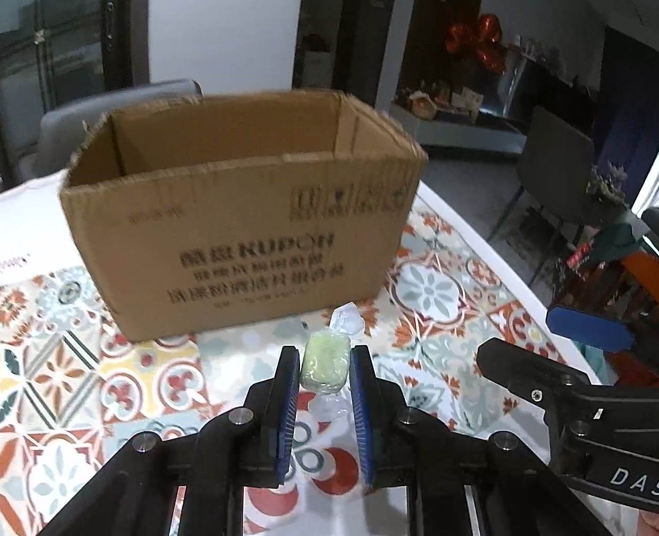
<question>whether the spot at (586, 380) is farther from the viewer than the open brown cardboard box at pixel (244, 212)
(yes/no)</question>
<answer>no</answer>
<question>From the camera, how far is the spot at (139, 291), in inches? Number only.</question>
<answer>7.5</answer>
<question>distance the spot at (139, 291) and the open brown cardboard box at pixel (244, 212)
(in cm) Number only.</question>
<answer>9.5</answer>
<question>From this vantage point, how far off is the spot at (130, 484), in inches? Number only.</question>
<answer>1.9</answer>
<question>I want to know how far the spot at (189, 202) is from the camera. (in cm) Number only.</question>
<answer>15.9</answer>
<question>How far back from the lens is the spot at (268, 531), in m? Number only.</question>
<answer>0.149</answer>
